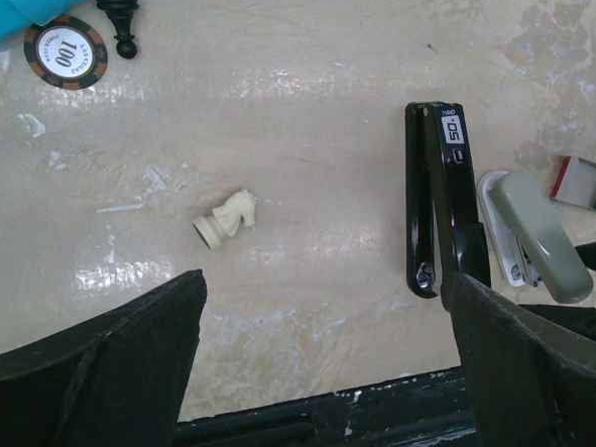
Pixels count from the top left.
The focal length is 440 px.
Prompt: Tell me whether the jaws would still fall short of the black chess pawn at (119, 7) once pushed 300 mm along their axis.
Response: Nope.

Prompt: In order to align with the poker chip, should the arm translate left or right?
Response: Left.

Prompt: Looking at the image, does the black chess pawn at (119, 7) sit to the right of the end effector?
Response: Nope.

